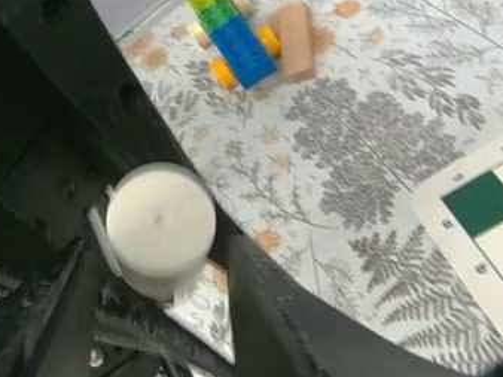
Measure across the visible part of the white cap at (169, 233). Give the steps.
Physical size ≈ 2.4 cm
Edges: (107, 202), (207, 252)
Apparent size = sqrt((207 - 107)^2 + (252 - 202)^2) = 112 px
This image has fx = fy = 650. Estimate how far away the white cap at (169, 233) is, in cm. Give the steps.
Depth = focal length * physical size / apparent size = 650 * 2.4 / 112 = 13.9 cm
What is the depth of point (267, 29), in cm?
56.3
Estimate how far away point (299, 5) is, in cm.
57.6
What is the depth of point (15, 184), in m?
0.179
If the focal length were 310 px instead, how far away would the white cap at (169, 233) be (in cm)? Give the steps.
Depth = focal length * physical size / apparent size = 310 * 2.4 / 112 = 6.6 cm
